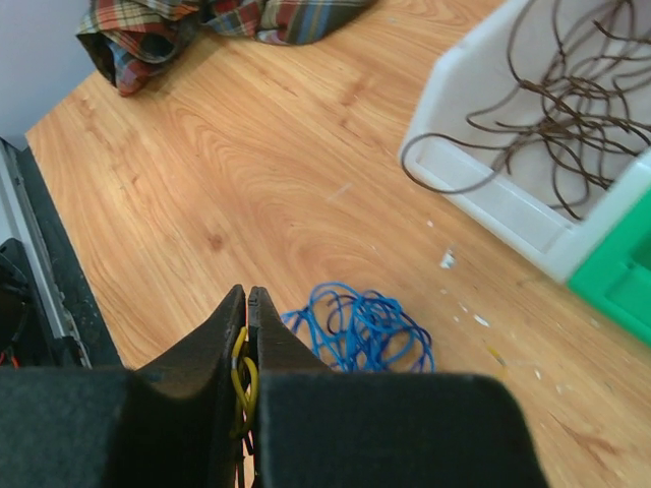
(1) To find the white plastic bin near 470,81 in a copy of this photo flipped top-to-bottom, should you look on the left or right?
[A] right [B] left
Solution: A
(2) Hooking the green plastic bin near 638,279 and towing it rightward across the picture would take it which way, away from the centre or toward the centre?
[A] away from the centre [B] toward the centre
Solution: A
